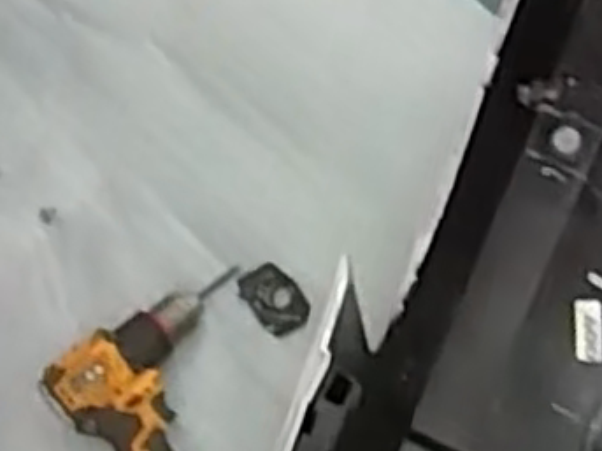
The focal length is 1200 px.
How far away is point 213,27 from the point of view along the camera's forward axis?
1134 mm

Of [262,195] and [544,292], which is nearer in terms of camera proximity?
[544,292]

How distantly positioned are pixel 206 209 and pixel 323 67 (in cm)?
17.5

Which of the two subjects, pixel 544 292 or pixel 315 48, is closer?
pixel 544 292

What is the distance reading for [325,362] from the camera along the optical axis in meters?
0.862

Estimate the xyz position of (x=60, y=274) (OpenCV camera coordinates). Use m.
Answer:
(-0.213, 0.044, 1.071)

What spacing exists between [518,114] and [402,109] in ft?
0.653

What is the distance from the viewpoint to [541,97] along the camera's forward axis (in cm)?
90.2

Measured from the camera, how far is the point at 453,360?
0.975 meters

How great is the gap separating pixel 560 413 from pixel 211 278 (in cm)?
32.4

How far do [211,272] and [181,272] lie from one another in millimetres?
26

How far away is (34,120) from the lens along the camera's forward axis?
3.633 feet

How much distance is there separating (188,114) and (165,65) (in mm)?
54

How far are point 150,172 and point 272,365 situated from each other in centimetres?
20.9

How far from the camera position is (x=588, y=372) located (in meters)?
0.945

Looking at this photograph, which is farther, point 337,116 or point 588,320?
point 337,116

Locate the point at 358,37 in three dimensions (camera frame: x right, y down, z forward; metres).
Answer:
(0.054, -0.174, 1.125)

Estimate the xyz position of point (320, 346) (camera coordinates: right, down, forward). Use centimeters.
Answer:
(1.4, 8.7, 86.0)

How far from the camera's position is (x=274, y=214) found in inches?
42.55

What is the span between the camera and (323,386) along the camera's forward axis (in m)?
0.850

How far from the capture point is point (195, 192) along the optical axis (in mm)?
1087
